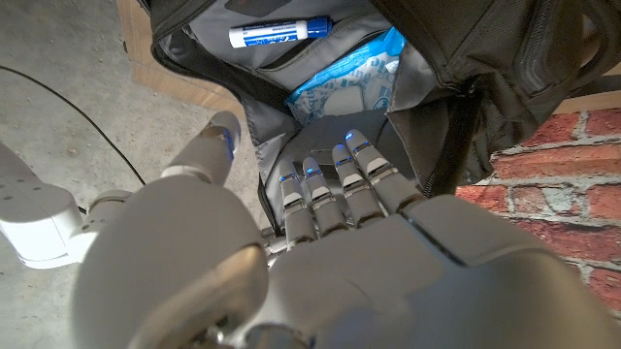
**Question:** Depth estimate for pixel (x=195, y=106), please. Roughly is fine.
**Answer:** Close to 80 cm.

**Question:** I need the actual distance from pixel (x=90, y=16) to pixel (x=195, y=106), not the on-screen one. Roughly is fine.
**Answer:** About 38 cm.

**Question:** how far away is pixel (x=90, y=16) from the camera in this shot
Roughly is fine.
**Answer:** 69 cm, roughly.

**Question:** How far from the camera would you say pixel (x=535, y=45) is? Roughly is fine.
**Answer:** Roughly 14 cm from the viewpoint.

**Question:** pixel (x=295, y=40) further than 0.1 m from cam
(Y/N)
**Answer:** Y

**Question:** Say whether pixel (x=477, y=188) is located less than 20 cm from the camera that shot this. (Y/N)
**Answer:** N

